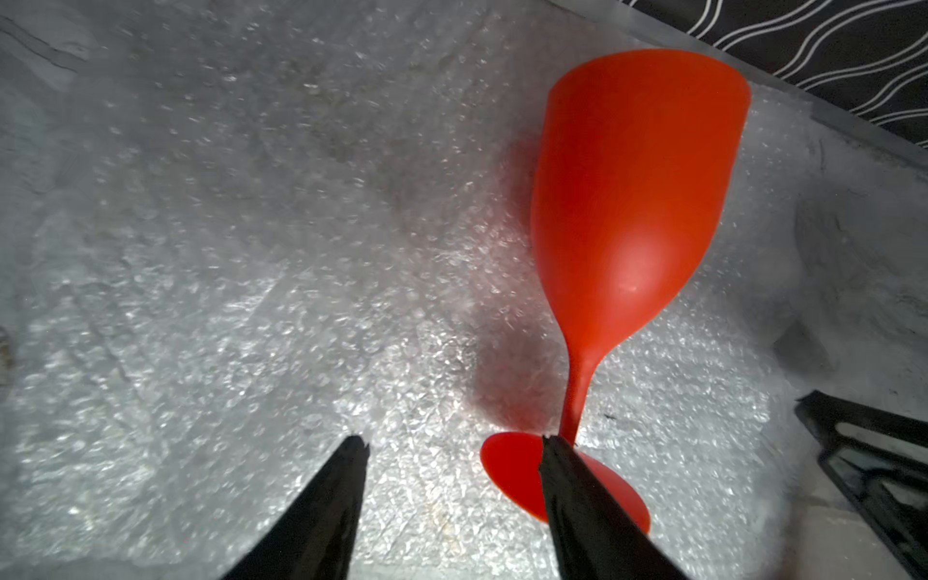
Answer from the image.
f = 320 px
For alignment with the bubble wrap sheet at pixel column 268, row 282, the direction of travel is left.
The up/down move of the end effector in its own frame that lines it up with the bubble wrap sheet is 0.5in up.
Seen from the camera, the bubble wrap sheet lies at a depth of 6.4in.
